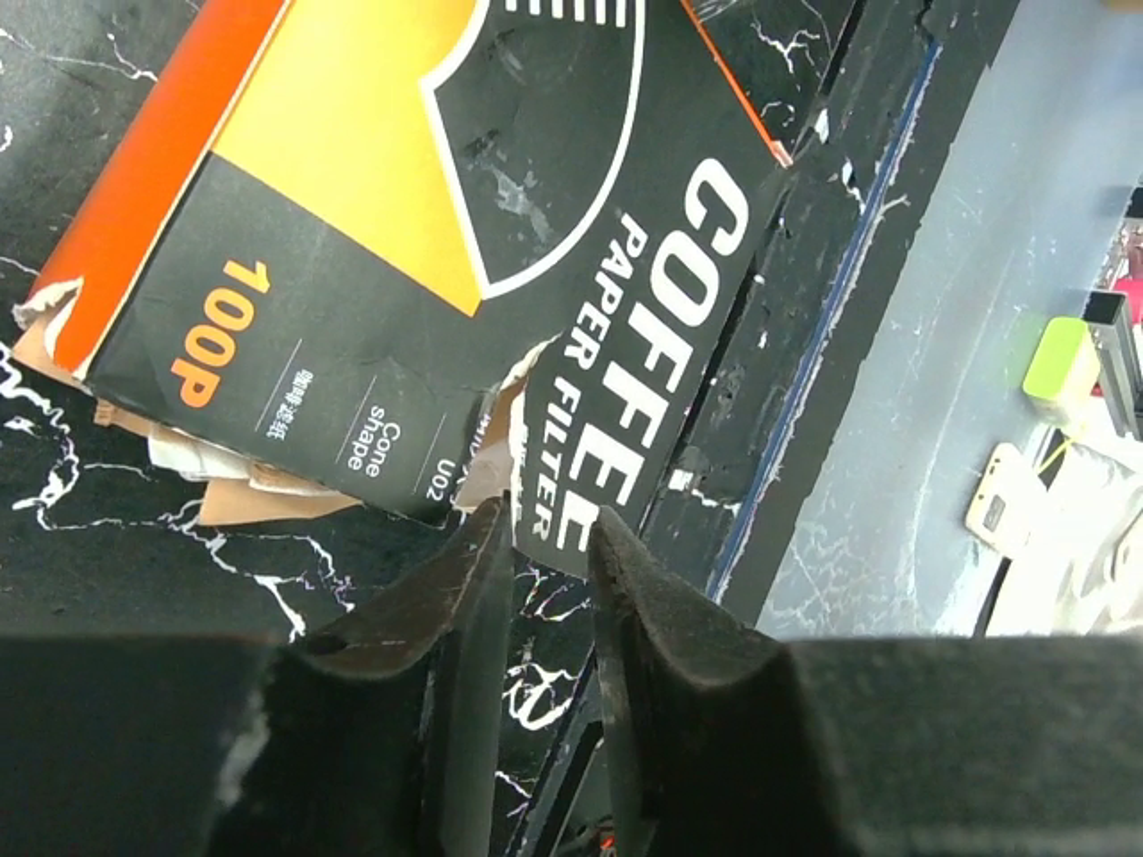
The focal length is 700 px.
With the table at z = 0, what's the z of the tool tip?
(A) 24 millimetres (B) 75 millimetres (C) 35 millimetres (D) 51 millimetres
(B) 75 millimetres
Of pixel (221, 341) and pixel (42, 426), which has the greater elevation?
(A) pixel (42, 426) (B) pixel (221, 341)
(B) pixel (221, 341)
